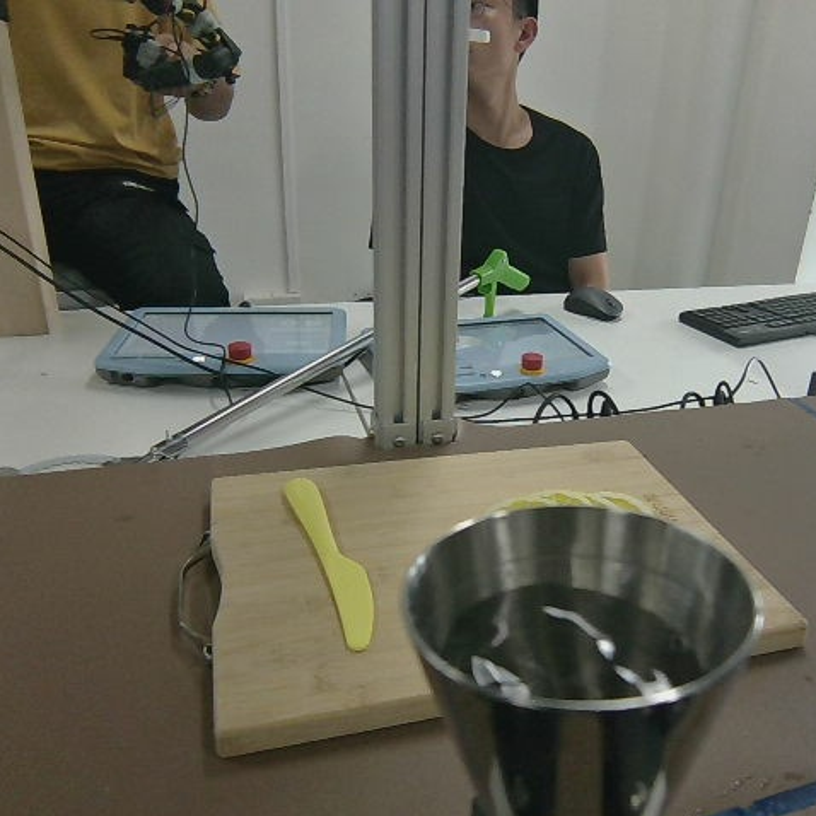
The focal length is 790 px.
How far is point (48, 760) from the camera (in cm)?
36.3
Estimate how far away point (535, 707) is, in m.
0.11
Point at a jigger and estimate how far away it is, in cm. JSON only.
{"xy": [582, 635], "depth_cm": 15.1}
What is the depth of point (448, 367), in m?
0.63
